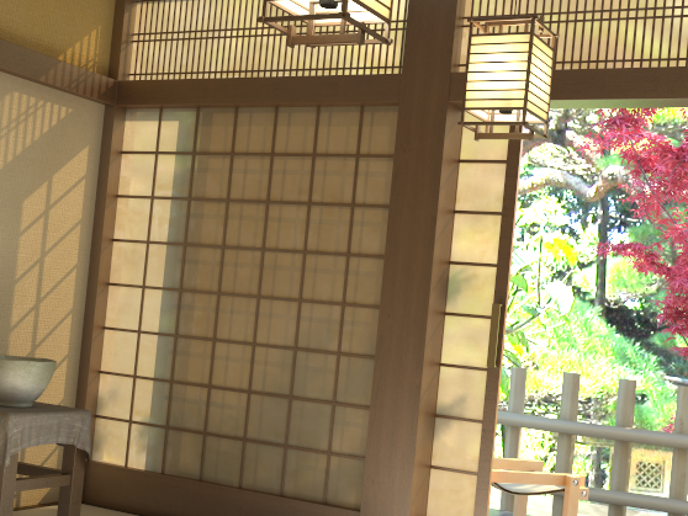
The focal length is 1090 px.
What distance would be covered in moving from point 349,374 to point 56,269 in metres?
1.76

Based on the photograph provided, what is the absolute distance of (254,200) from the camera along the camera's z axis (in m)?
5.79

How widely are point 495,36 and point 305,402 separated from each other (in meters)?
2.55

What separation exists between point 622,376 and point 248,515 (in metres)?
6.16

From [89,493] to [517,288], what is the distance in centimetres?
599

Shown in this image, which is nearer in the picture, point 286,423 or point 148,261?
point 286,423

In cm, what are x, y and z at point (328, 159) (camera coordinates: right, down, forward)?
(-8, -50, 560)

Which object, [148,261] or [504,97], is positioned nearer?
[504,97]

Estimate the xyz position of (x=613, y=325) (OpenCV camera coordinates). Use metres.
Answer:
(2.70, 0.68, 10.85)

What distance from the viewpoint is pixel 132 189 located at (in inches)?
244

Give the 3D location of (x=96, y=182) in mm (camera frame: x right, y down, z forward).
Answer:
(-1387, -420, 6212)

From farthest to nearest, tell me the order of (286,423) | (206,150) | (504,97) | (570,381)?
1. (570,381)
2. (206,150)
3. (286,423)
4. (504,97)

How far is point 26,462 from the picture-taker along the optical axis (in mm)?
5843

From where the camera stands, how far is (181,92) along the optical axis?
5.98m

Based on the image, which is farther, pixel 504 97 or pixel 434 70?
pixel 434 70

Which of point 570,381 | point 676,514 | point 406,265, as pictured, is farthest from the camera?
point 570,381

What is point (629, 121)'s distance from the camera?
325 inches

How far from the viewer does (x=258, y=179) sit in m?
5.80

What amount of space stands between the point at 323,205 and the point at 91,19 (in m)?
1.74

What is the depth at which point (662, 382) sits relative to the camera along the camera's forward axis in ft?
35.0

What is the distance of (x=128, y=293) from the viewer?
242 inches

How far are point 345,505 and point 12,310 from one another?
6.56 ft

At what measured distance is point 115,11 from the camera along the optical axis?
626 cm
